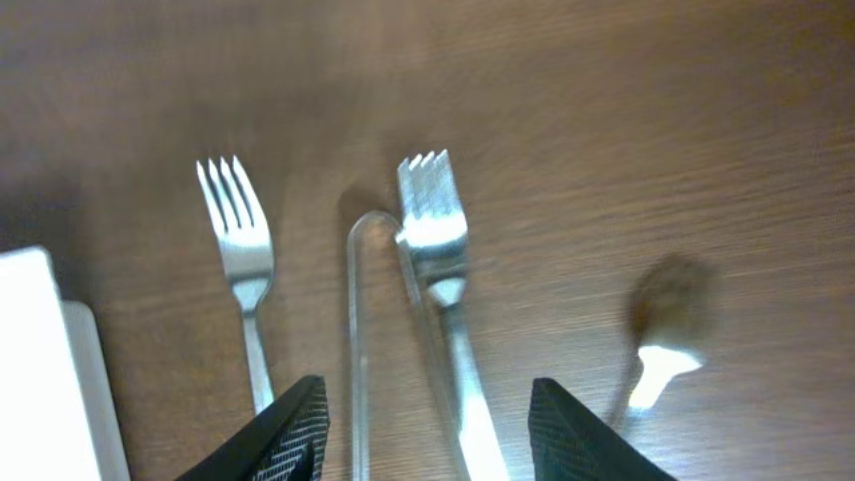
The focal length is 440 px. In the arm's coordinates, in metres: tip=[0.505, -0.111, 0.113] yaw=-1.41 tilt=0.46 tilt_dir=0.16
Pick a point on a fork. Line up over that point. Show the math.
Fork: pixel (238, 221)
Going straight down, the gripper lands at: (425, 318)
Offset right in the picture: about -0.091 m
Offset up in the picture: about 0.047 m
Picture right, in the arm's axes = (cos(yaw), sin(yaw)) = (cos(-1.41), sin(-1.41)) = (0.160, -0.987)
Picture up, in the arm's axes = (-sin(yaw), cos(yaw)) = (0.987, 0.160)
Move = offset right * picture right + offset up * picture up = -0.091 * (0.160, -0.987) + 0.047 * (0.987, 0.160) = (0.032, 0.097) m
Goal = tip + move = (0.505, -0.111) + (0.032, 0.097) = (0.537, -0.014) m
Length of the move = sqrt(0.032^2 + 0.097^2) = 0.102 m
Lined up to begin with (within 0.02 m)? 0.102 >= 0.02, so no
